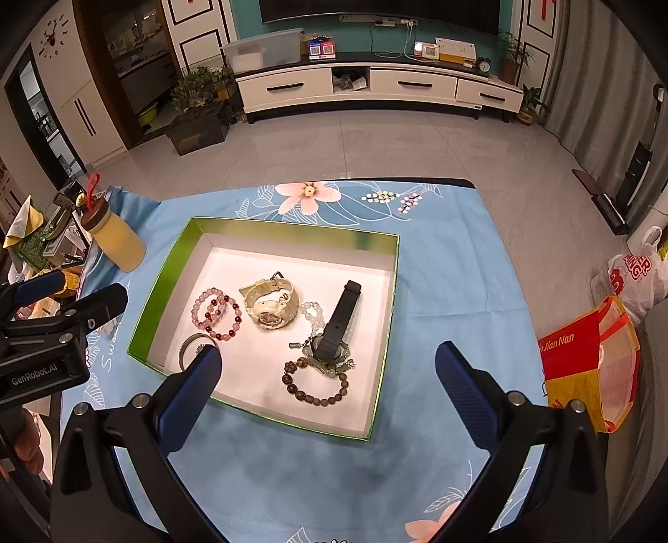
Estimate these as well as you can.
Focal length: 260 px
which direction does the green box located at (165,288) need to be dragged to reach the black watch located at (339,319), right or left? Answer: right
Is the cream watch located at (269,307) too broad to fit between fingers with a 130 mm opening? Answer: No.
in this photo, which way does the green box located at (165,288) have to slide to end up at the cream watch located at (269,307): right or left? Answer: right
